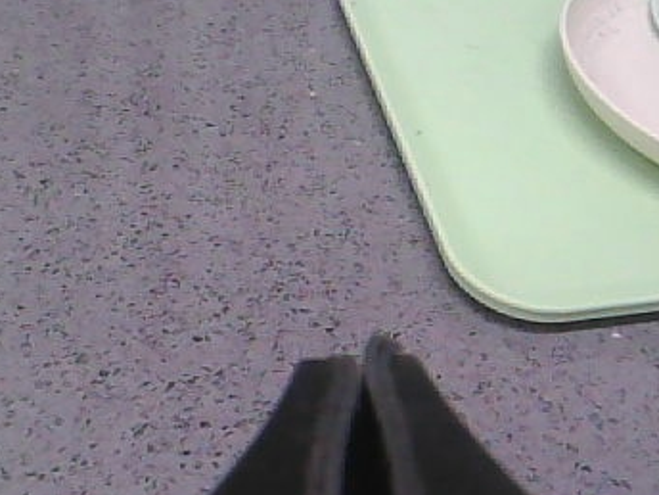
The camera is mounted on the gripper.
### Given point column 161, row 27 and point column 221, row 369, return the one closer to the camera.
Point column 221, row 369 sits closer.

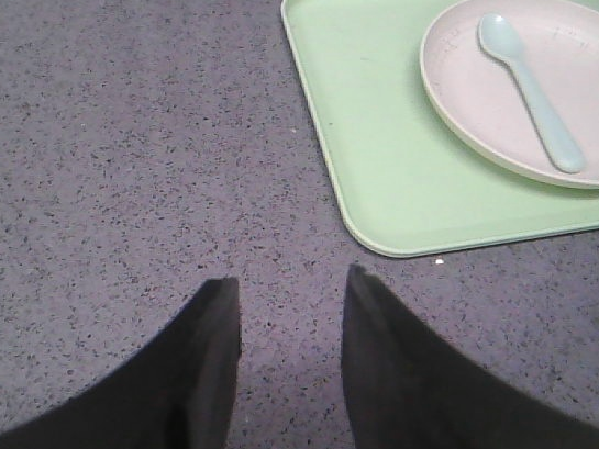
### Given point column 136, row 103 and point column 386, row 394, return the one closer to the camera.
Point column 386, row 394 sits closer.

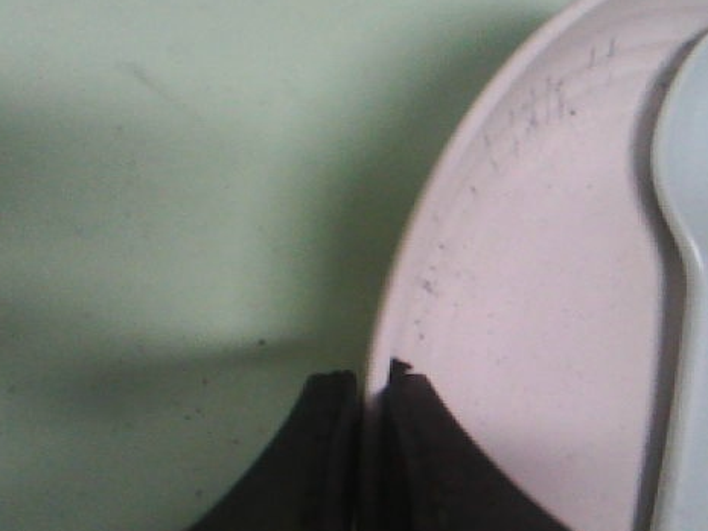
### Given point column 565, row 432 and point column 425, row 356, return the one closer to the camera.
Point column 425, row 356 sits closer.

